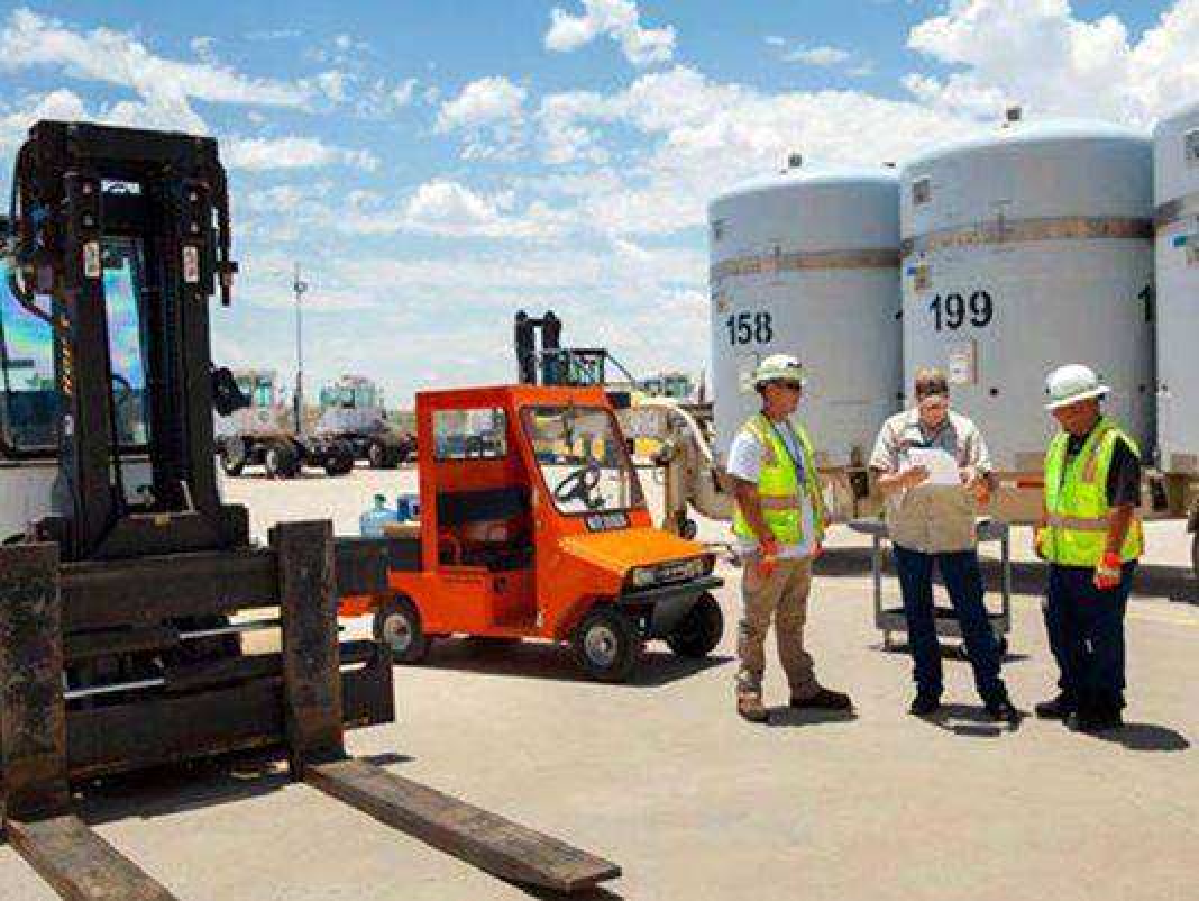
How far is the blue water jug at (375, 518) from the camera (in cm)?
1101.6
